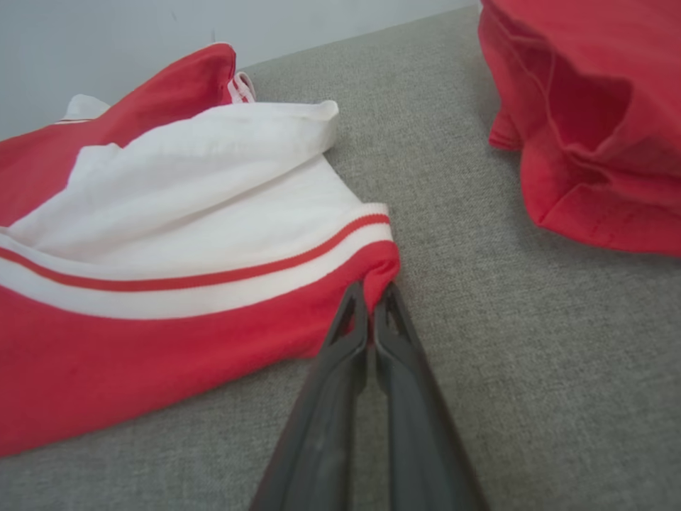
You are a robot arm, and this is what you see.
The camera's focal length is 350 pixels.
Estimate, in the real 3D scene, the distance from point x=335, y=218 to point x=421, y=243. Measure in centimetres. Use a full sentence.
As the crow flies, point x=335, y=218 to point x=421, y=243 is 3.4 centimetres.
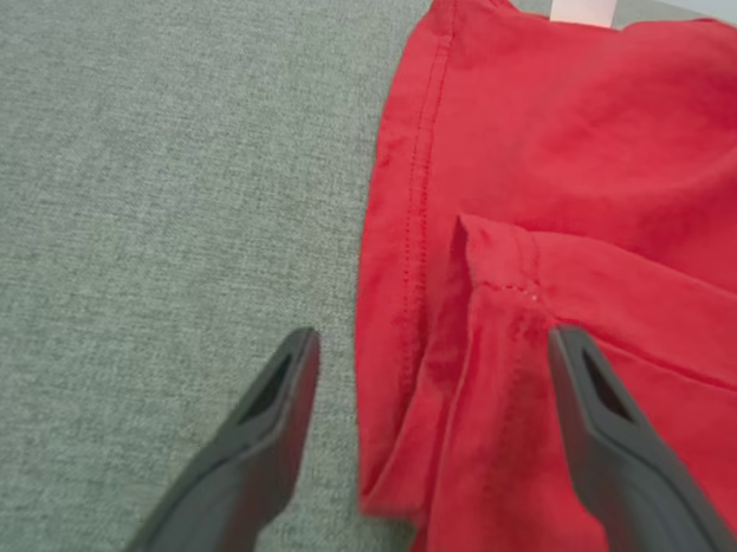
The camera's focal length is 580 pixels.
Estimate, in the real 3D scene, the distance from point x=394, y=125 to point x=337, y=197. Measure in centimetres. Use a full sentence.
As the crow flies, point x=394, y=125 to point x=337, y=197 is 3.5 centimetres.
